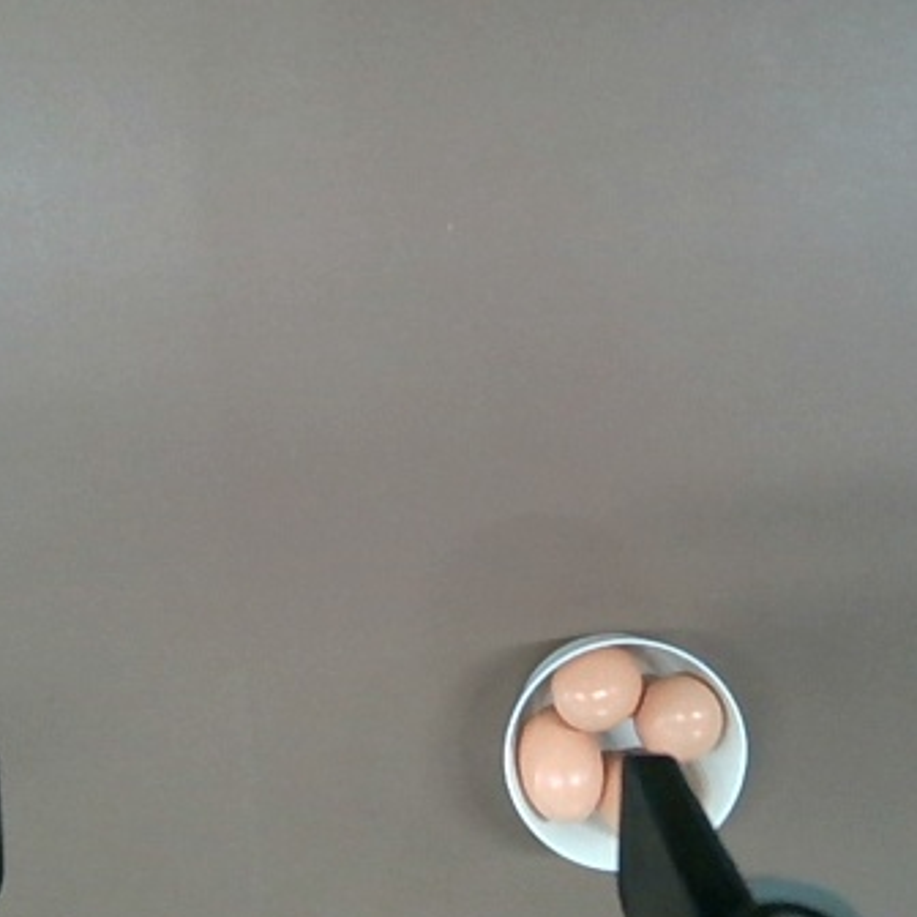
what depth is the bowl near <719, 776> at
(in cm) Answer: 51.7 cm or so.
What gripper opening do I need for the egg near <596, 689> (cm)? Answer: That'd be about 4.4 cm.
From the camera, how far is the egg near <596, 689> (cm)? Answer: Somewhere near 50.6 cm.
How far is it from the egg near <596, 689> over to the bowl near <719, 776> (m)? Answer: Estimated: 0.079 m.
